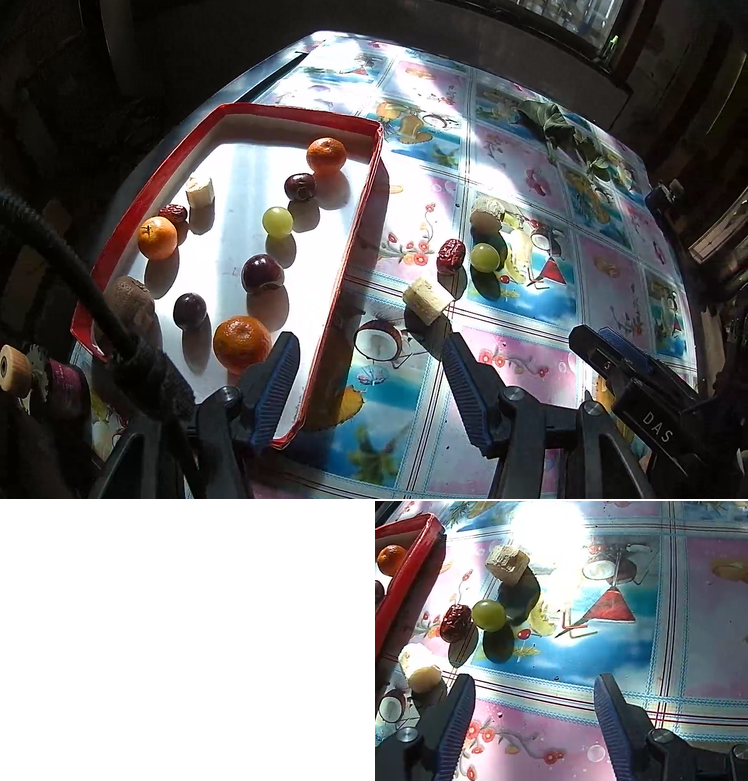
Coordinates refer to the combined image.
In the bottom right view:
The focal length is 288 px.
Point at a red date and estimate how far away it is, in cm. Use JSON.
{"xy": [456, 622], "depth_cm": 20.8}
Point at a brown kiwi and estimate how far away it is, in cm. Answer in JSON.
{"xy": [511, 565], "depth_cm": 21.1}
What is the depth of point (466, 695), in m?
0.105
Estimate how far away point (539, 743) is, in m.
0.151
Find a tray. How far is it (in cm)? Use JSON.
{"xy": [383, 628], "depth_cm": 23.5}
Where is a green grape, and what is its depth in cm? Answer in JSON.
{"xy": [488, 614], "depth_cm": 19.8}
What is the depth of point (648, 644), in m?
0.162
